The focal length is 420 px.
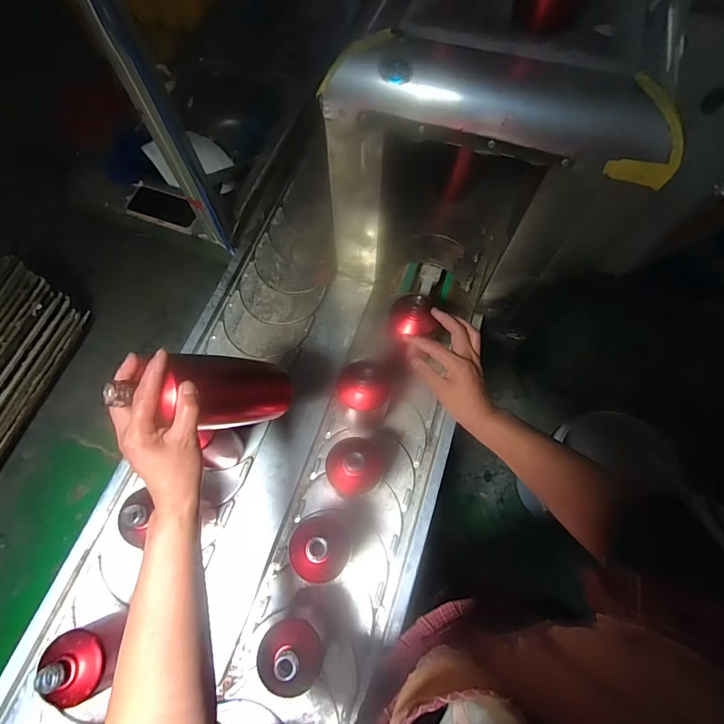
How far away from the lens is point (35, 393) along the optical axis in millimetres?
1410

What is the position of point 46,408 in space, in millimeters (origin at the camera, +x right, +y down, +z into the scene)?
(-1104, 163, 1462)

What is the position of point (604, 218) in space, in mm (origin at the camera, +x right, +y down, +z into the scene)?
(502, -296, 865)

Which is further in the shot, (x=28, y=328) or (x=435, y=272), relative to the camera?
(x=28, y=328)

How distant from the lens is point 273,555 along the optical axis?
69.3 cm

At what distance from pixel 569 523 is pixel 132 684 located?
1.400ft

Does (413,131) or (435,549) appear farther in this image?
(435,549)

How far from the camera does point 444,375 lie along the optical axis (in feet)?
1.756

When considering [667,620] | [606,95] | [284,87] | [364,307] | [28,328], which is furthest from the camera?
[28,328]

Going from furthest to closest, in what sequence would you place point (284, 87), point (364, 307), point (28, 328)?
point (28, 328)
point (284, 87)
point (364, 307)

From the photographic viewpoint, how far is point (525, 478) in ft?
1.584

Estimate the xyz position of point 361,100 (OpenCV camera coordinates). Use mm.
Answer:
(0, -321, 514)

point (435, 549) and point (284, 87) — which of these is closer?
point (284, 87)

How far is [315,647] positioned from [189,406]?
0.331m

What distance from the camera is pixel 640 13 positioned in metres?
0.503

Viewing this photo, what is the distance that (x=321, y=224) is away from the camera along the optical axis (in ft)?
3.197

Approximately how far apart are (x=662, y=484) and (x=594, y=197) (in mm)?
918

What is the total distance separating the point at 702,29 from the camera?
1.976 ft

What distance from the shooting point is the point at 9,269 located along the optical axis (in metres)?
1.251

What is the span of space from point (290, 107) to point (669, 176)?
2.999 ft

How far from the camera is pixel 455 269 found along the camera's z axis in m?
0.899

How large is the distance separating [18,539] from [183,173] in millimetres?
1285

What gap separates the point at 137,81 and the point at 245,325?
423mm
